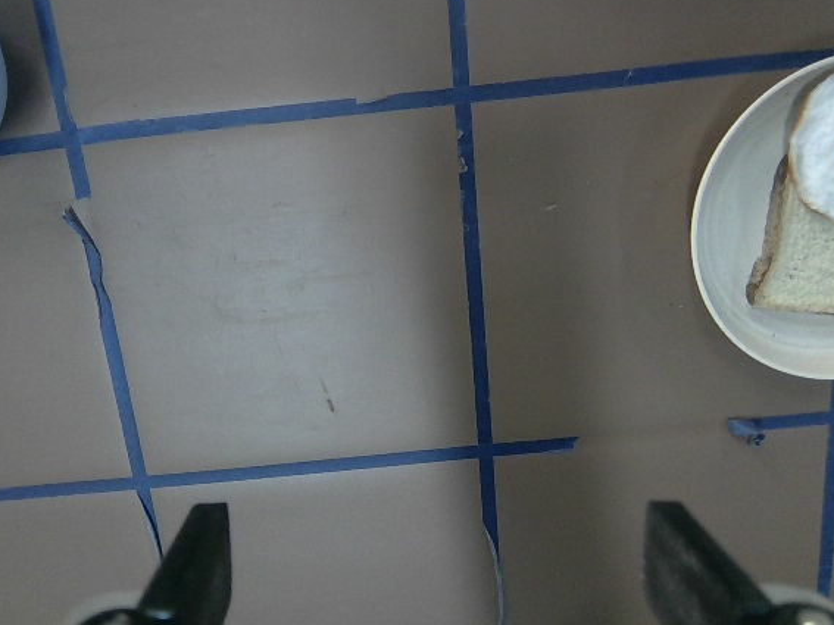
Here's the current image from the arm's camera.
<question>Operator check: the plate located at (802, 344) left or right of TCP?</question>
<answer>right</answer>
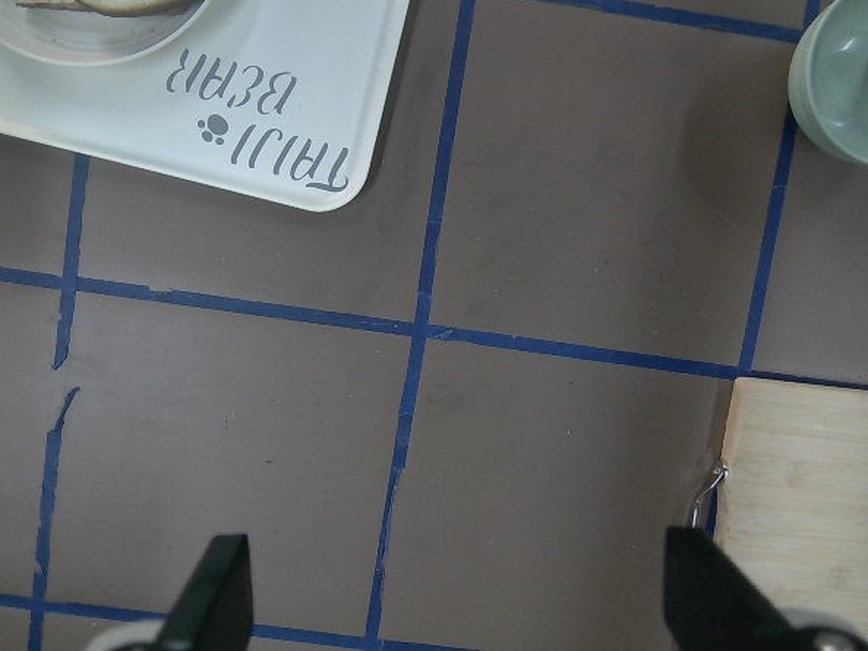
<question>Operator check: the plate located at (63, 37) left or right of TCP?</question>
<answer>left</answer>
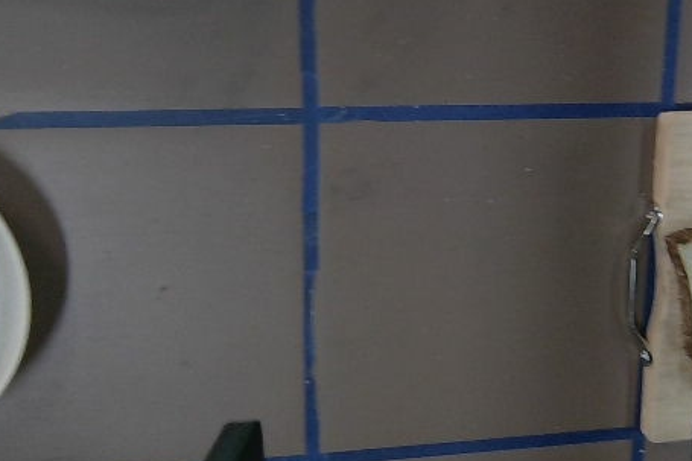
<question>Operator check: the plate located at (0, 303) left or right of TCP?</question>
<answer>left</answer>
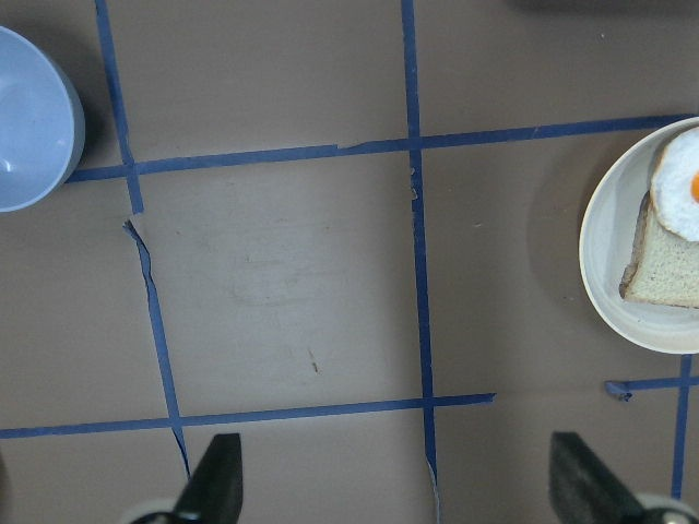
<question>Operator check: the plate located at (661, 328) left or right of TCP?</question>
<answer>right</answer>
